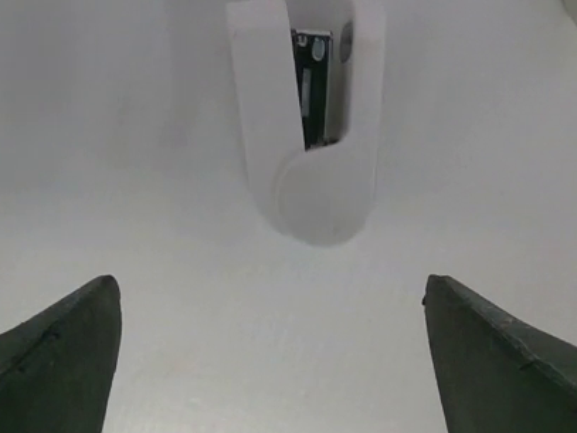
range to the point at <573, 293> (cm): 19.9
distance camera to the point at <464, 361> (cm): 12.0
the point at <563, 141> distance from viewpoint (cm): 19.2
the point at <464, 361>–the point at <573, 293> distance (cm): 9.9
